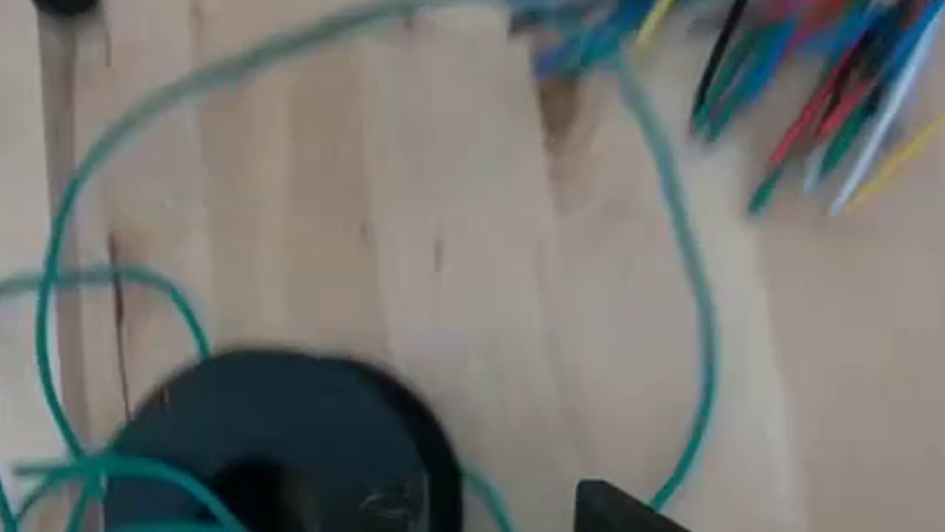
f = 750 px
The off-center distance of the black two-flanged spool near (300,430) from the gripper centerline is 0.036 metres to the left.
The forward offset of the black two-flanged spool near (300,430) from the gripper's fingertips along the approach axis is 0.032 metres.
